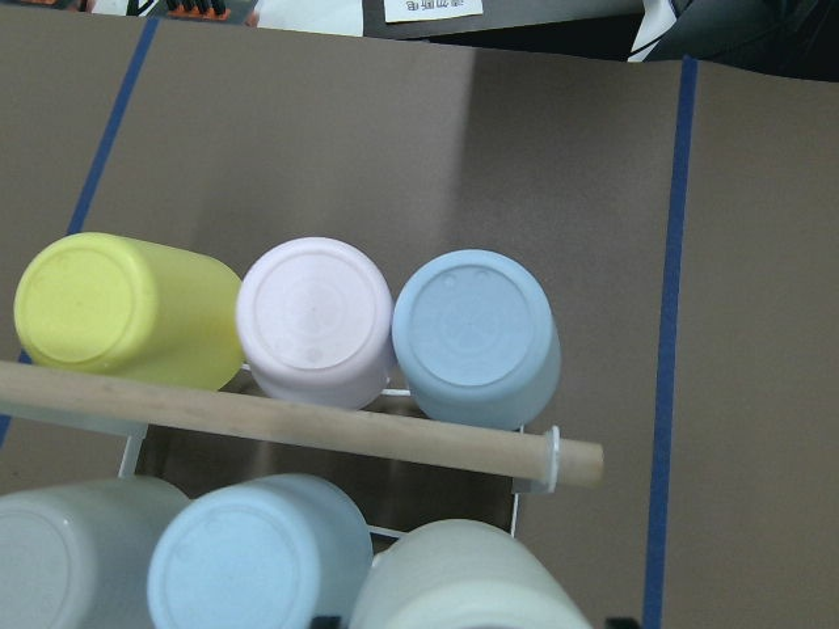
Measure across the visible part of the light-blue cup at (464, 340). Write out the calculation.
Actual size ≈ 5.9 cm
Endpoints: (393, 340), (557, 340)
Size in the image = 557 - 393 = 164 px
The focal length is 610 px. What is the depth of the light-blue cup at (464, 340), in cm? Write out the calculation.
Distance from the camera = focal length * actual size / size in the image = 610 * 5.9 / 164 = 21.9 cm
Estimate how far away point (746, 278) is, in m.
0.379
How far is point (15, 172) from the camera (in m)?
0.436
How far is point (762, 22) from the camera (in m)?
0.503
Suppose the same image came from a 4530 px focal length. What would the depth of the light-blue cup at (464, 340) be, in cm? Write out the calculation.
Distance from the camera = focal length * actual size / size in the image = 4530 * 5.9 / 164 = 163.0 cm
